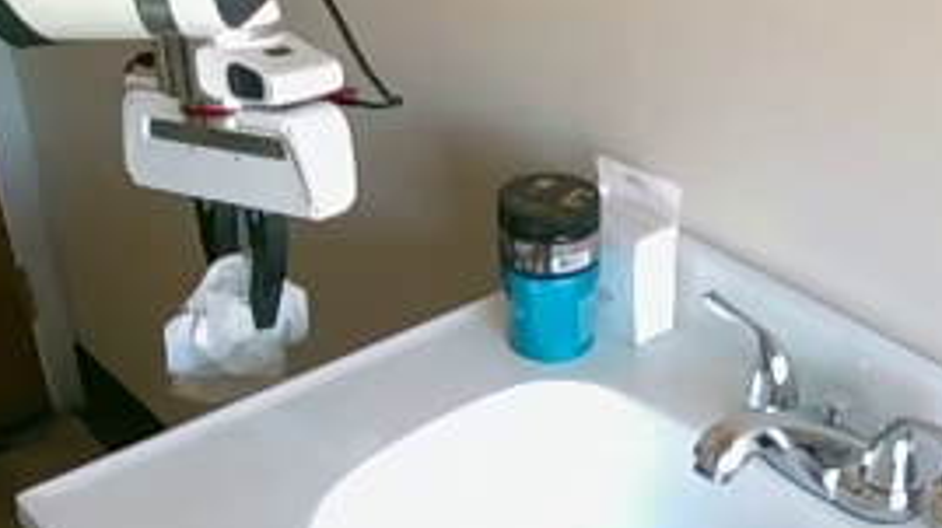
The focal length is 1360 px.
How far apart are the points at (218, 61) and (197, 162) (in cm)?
9.9
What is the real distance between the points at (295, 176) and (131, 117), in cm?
16.4
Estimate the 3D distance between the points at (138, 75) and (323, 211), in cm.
19.9
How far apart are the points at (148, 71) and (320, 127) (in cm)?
17.1
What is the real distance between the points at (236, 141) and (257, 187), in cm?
3.5
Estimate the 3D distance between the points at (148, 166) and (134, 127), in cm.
2.9
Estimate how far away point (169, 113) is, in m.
0.969
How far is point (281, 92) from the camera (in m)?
0.887
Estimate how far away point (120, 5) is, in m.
0.803
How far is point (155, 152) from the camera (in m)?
0.992
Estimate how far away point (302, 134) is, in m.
0.899
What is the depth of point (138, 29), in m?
0.820
